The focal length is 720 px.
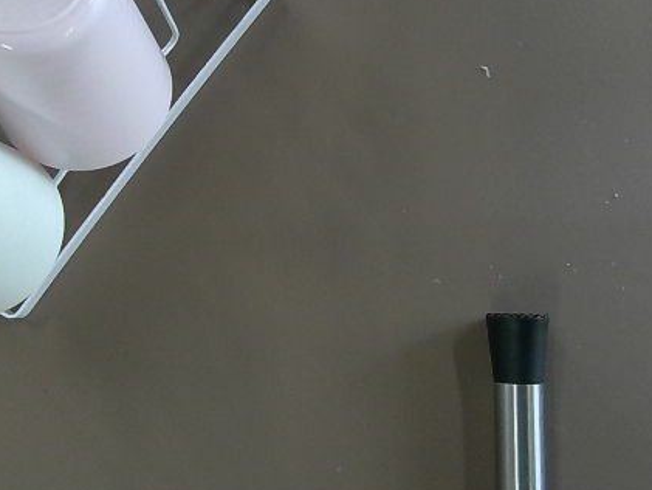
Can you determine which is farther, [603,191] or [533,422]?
[603,191]

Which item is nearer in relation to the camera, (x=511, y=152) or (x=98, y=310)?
(x=98, y=310)

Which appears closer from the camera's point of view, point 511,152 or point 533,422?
point 533,422

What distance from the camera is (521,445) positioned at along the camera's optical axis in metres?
0.376

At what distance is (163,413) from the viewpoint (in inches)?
14.84

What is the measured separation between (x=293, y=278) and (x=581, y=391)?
168 mm

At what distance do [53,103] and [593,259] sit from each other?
0.294 meters

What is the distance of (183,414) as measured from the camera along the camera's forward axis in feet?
1.239

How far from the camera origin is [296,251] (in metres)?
0.390

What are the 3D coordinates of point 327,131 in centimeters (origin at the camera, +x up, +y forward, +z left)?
(6.3, 39.8, -0.1)

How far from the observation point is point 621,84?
41.4cm

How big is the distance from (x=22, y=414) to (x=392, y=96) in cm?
25.9

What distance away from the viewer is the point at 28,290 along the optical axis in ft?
0.953

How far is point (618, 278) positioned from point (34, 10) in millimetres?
324

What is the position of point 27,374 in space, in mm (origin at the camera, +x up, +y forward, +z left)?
(-67, 373, 155)

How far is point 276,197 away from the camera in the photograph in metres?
0.392

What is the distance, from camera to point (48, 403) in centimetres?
37.3

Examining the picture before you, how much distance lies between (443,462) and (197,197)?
0.193 metres

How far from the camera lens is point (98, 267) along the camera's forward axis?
38.1 centimetres

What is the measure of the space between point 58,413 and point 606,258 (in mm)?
306

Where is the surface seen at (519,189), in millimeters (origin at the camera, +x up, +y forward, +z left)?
(31, 403, -108)
